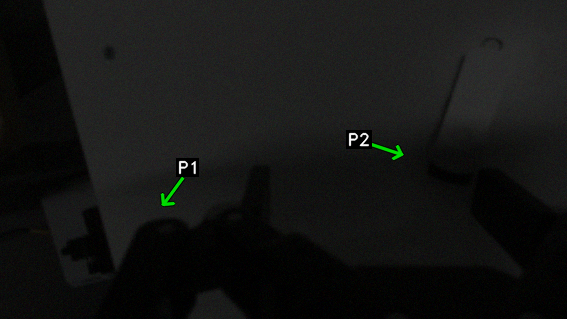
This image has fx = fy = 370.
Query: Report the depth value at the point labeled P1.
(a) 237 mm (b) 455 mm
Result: a
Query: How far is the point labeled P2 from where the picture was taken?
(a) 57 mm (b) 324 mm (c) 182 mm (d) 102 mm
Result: c
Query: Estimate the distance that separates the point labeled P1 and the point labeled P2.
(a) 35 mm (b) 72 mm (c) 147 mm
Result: c
